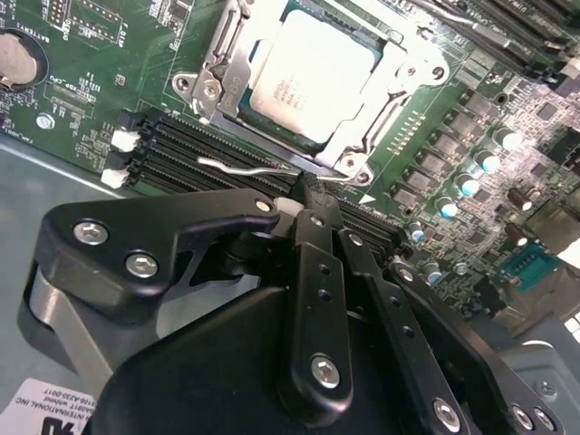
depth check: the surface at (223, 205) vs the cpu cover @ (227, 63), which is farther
the cpu cover @ (227, 63)
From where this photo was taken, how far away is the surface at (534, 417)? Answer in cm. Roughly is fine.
about 8 cm
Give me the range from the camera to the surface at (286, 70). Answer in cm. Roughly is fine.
about 15 cm
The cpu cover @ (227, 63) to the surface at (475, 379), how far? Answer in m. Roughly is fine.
about 0.14 m
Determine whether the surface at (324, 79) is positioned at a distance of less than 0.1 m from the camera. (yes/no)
no
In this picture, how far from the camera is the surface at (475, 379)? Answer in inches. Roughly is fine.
about 3 in
